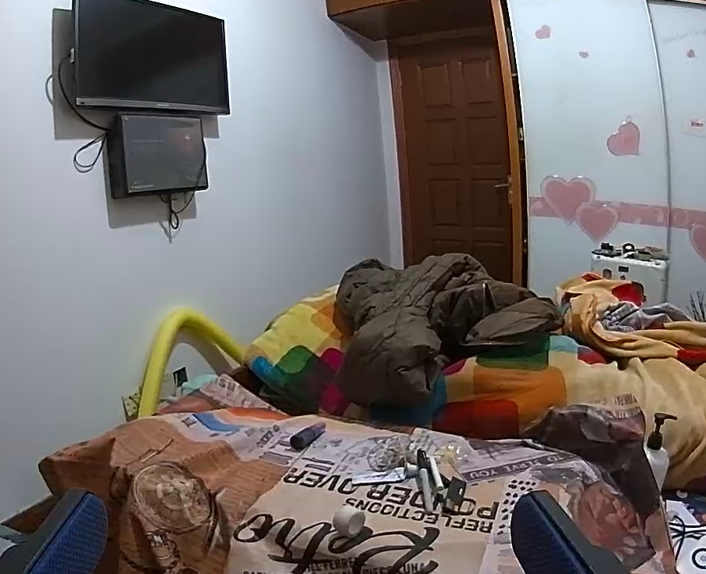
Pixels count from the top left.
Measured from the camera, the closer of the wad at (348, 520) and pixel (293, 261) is the wad at (348, 520).
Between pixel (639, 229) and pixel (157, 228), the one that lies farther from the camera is pixel (639, 229).
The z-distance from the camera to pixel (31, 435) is 1.17 m.
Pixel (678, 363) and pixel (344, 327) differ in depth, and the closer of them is pixel (678, 363).
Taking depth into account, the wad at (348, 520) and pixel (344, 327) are 0.69 m apart.
